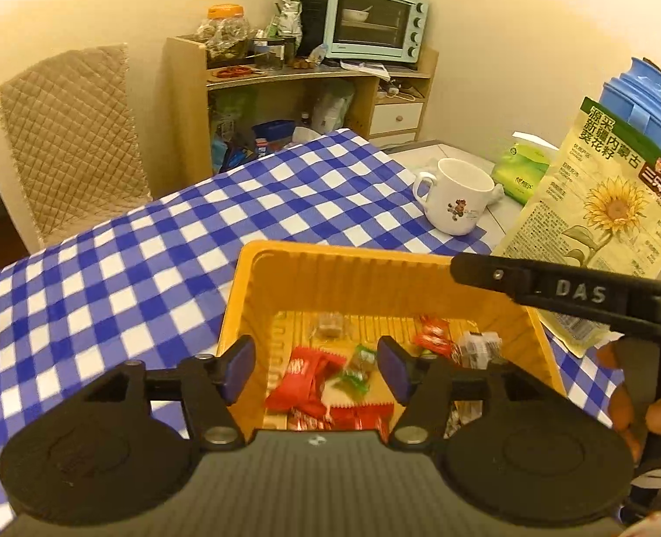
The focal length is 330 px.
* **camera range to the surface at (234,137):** 1.063 metres
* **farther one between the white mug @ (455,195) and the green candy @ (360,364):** The white mug
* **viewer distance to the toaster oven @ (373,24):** 0.901 metres
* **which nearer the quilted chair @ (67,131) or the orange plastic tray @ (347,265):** The orange plastic tray
